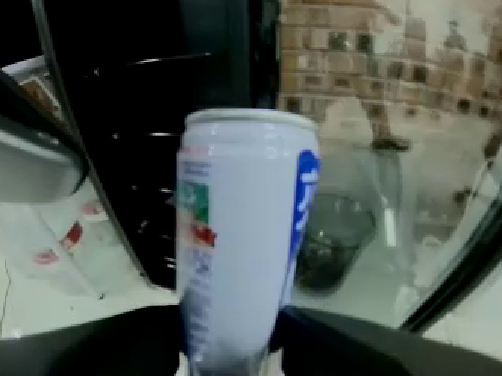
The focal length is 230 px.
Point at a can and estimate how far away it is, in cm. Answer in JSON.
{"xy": [240, 261], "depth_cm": 6.9}
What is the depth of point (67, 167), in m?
0.08
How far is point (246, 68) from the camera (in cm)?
19.5
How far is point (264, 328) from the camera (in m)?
0.07
